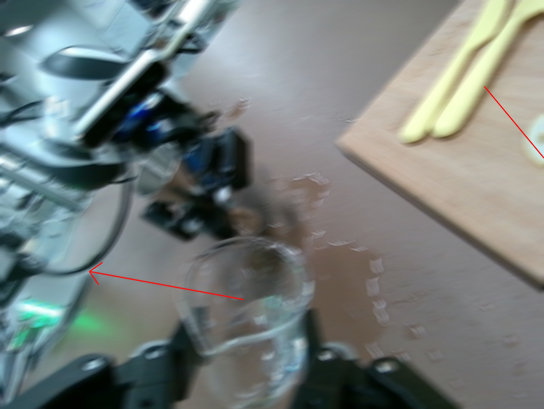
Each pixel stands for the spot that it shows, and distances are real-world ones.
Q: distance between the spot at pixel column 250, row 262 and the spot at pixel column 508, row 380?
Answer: 14.7 cm.
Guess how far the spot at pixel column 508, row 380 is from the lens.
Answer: 16.8 cm.
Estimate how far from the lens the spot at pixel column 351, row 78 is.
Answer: 42.0 cm.
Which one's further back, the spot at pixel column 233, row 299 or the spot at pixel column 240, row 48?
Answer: The spot at pixel column 240, row 48.
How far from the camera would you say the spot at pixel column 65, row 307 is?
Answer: 74.9 cm.
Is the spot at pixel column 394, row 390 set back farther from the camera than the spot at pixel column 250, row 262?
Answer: No.
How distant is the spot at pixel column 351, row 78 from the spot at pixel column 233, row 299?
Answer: 35.0 cm.
